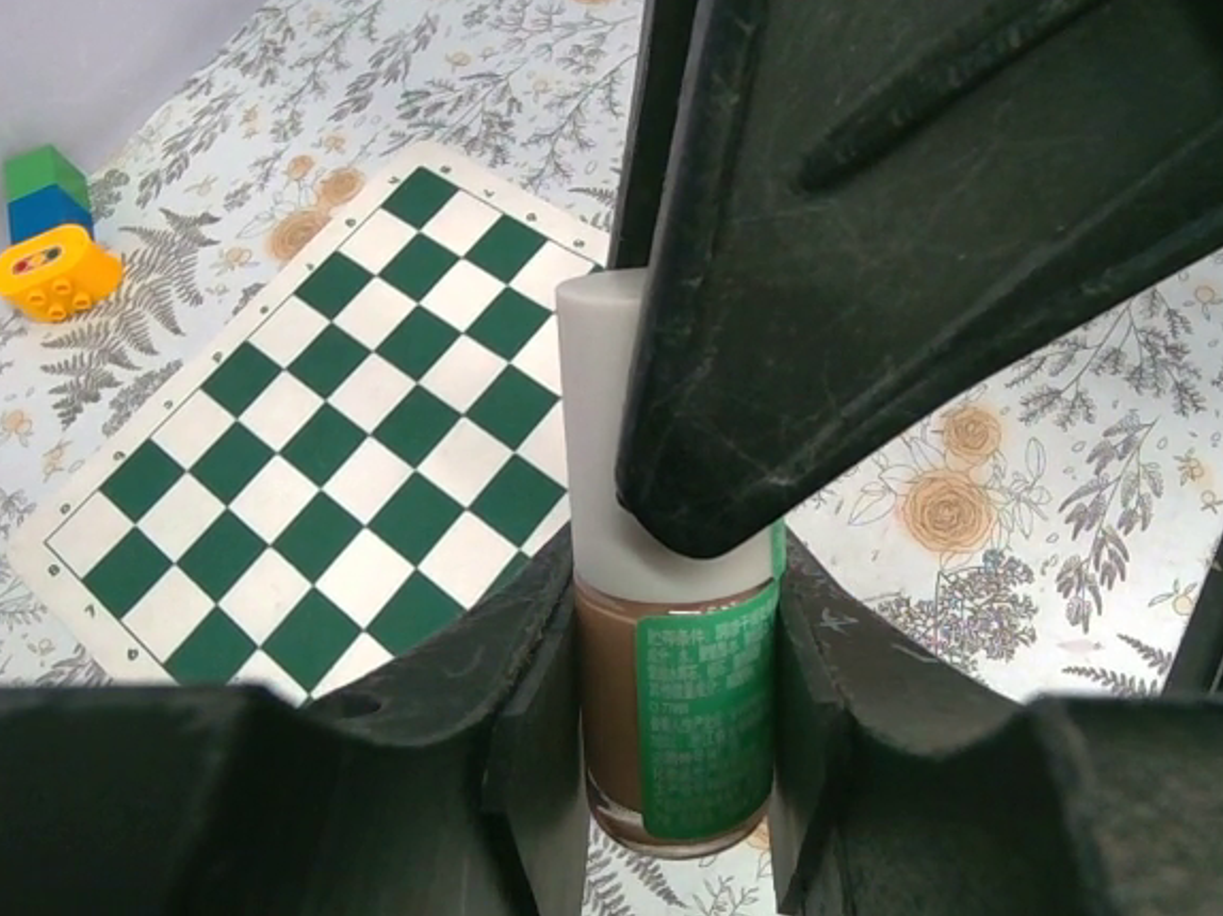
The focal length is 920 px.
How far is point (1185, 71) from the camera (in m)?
0.079
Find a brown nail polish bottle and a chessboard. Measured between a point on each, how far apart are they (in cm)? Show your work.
Brown nail polish bottle: at (672, 612), depth: about 10.1 cm
Chessboard: at (320, 495), depth: about 47.1 cm
Difference across the image: about 19.0 cm
Depth difference = 47.1 - 10.1 = 37.0 cm
Distance = sqrt(difference across the image^2 + depth difference^2) = sqrt(19.0^2 + 37.0^2) = 41.6 cm
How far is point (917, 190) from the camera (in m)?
0.078
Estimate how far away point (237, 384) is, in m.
0.512
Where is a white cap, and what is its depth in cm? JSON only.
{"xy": [629, 565], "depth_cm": 10.0}
